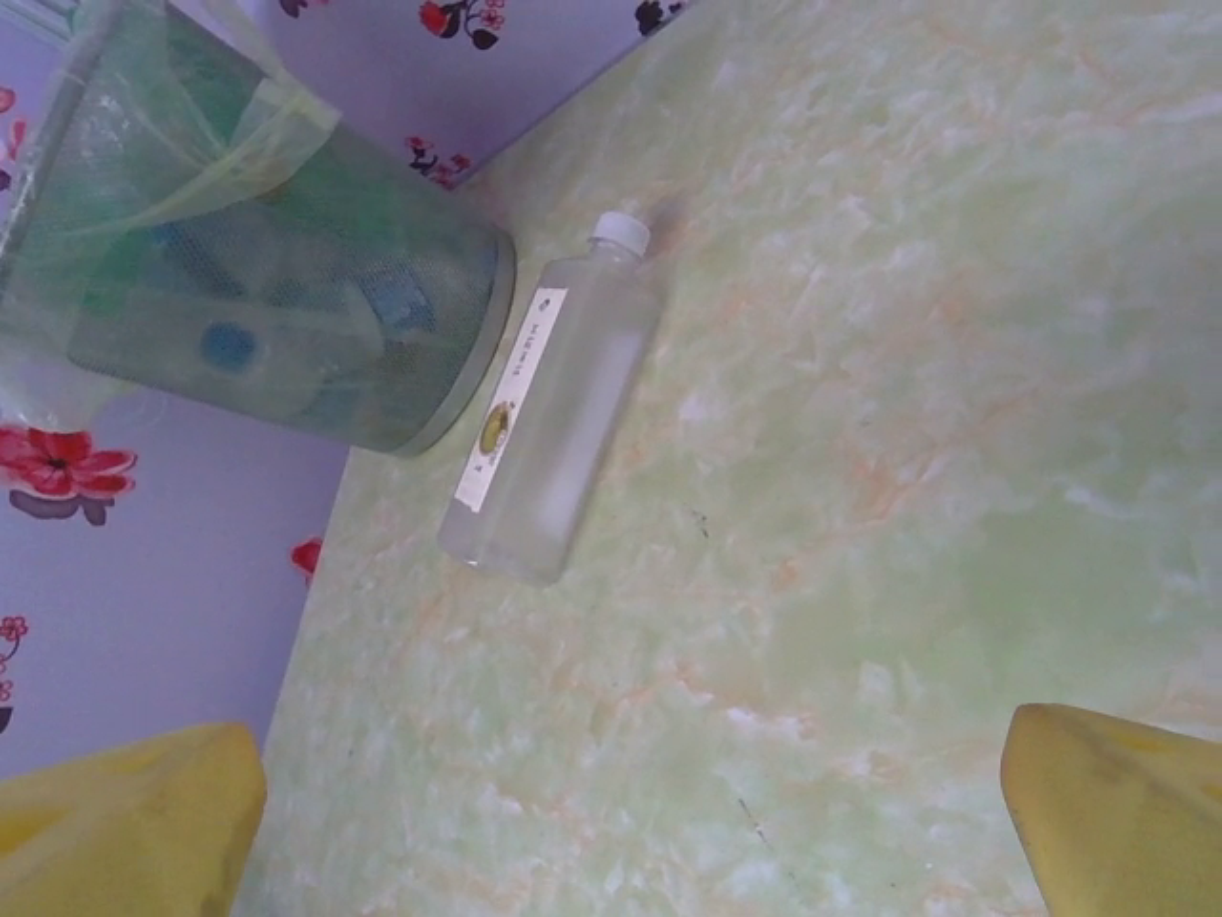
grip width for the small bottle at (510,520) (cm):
6.6
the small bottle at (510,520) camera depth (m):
0.377
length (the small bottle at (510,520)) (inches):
7.9
